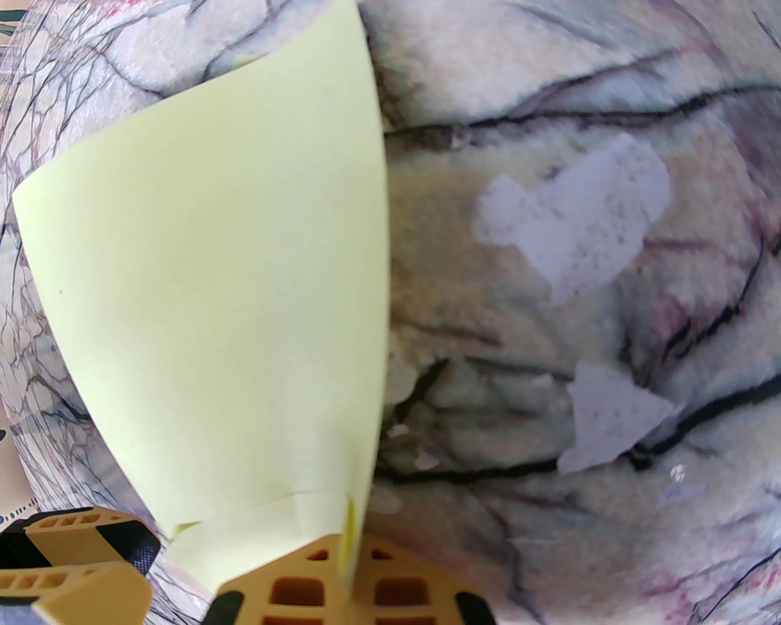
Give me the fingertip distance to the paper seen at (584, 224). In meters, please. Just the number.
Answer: 0.080
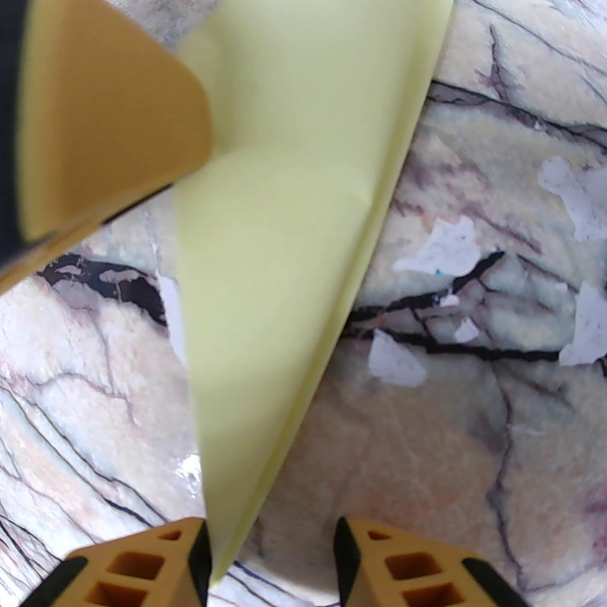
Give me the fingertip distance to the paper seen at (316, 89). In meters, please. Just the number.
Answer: 0.110
